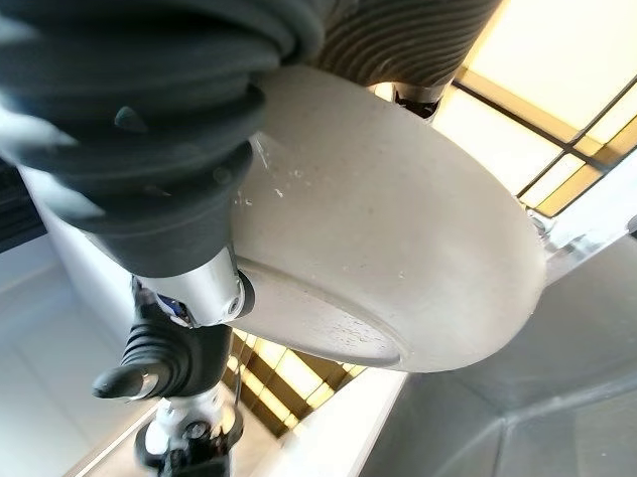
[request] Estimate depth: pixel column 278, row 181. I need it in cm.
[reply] 7.3
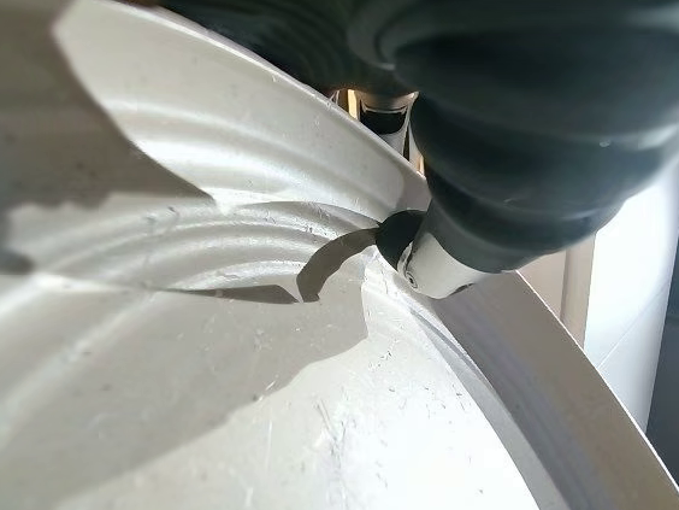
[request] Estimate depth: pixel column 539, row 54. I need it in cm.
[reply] 6.1
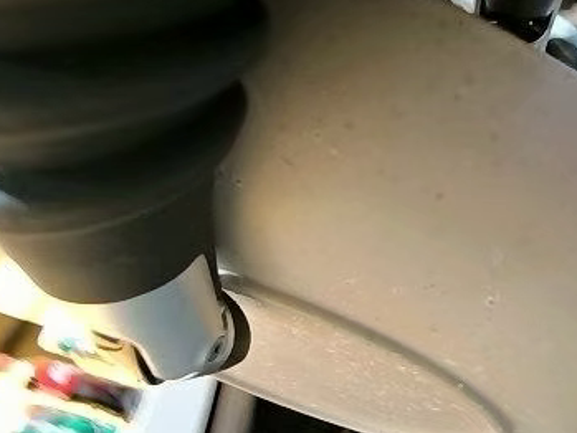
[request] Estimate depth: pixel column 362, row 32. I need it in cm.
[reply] 7.1
